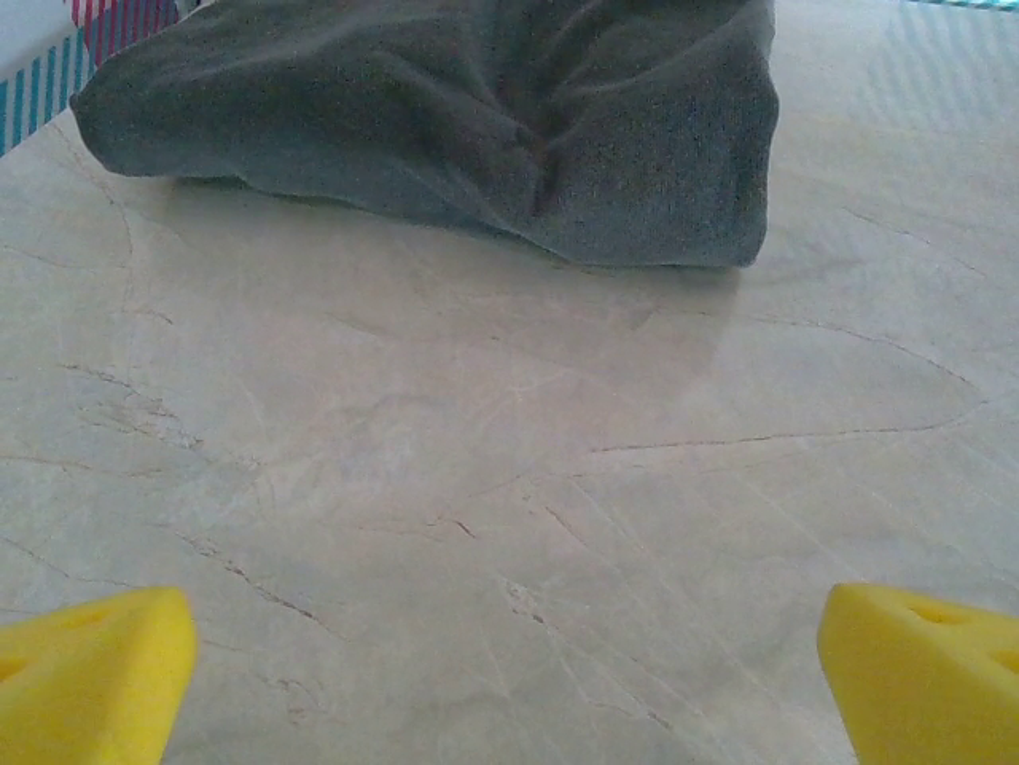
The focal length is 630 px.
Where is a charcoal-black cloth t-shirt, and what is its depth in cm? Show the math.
Position in the image: (478, 110)
Edges: (81, 133), (773, 133)
Apparent span = 773 - 81 = 692 px
True span ~ 21.1 cm
Depth = focal length * true span / apparent span = 630 * 21.1 / 692 = 19.2 cm
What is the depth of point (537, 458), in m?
0.167
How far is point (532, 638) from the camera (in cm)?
13.9
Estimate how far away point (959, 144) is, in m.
0.261
